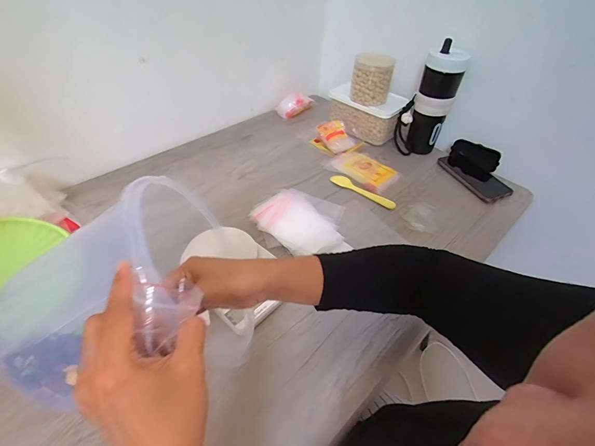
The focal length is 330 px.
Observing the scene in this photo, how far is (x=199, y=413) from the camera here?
0.752 ft

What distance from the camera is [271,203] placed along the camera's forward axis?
2.128 feet

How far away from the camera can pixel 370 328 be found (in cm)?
49.6

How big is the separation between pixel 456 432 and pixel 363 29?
92.4cm

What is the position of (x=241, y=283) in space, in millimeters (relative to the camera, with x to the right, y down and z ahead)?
(-59, 64, 352)

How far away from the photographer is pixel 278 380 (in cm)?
42.7

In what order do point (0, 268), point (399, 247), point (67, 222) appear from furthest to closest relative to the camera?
1. point (67, 222)
2. point (0, 268)
3. point (399, 247)

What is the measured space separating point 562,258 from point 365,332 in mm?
580

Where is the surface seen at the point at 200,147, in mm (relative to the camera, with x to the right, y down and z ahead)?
(-246, -193, 847)

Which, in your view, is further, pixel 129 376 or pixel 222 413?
pixel 222 413

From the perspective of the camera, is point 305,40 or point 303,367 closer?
point 303,367

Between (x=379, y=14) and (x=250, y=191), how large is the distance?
52.0 cm

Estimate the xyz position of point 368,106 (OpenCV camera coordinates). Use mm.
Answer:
(177, -290, 832)

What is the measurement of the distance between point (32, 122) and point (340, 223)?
0.606 meters

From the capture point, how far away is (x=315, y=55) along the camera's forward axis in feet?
3.683

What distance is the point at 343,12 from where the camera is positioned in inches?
34.97

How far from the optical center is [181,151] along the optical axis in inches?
32.64

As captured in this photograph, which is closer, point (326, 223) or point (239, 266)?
point (239, 266)

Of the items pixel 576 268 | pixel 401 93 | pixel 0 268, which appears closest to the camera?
pixel 0 268

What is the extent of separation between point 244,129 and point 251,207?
324 millimetres

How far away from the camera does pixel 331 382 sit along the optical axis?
0.436 m

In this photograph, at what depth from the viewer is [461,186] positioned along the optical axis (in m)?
0.775

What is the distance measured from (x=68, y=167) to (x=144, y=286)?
1.914 ft
